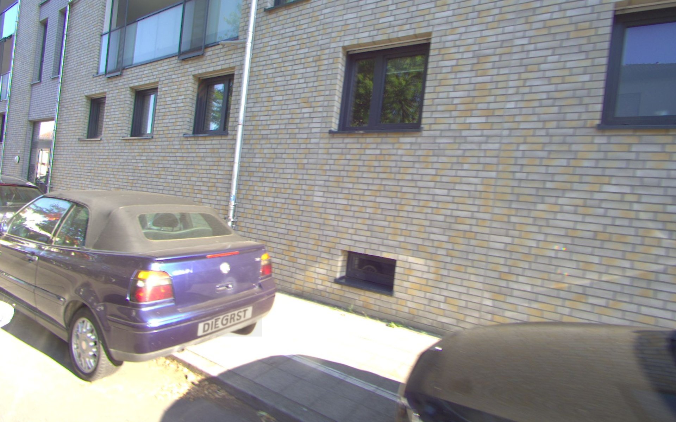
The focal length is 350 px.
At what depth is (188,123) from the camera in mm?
7368

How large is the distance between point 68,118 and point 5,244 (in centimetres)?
946

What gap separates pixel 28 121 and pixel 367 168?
14895 millimetres

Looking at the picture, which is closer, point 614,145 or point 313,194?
point 614,145

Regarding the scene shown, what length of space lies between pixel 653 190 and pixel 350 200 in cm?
335

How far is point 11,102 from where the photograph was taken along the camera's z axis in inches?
556

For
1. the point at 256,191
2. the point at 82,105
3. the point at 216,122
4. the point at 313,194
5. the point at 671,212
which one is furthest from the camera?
the point at 82,105

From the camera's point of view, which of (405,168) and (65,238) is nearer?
(65,238)

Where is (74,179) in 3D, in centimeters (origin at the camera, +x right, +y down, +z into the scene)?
(-789, -117, 1033)

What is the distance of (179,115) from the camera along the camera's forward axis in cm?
750

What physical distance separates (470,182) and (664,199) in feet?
5.83

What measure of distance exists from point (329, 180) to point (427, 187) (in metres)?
1.51

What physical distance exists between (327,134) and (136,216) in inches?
120

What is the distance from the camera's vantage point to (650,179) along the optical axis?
11.1ft

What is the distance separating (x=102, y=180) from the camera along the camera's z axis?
934 centimetres

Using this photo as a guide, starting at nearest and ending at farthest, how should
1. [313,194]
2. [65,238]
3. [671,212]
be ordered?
[65,238]
[671,212]
[313,194]

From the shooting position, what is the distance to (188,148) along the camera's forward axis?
7.27m

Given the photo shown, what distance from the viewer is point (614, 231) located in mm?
3522

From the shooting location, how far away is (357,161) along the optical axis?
506cm

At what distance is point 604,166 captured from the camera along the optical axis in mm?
3573

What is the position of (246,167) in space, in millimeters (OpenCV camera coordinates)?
(-1686, -922, 6271)

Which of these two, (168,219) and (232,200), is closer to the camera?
(168,219)

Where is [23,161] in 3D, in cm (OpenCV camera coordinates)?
(-1195, -214, 1315)
